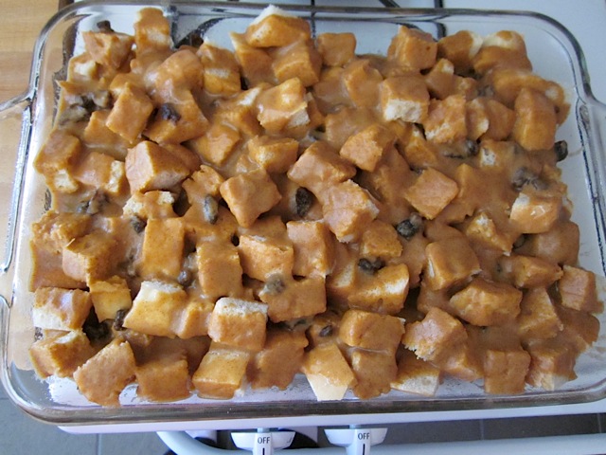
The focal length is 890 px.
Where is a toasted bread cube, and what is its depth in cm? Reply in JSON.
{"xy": [487, 302], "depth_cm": 53.7}
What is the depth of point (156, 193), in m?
0.542
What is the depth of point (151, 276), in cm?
53.7
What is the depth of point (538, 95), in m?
0.589
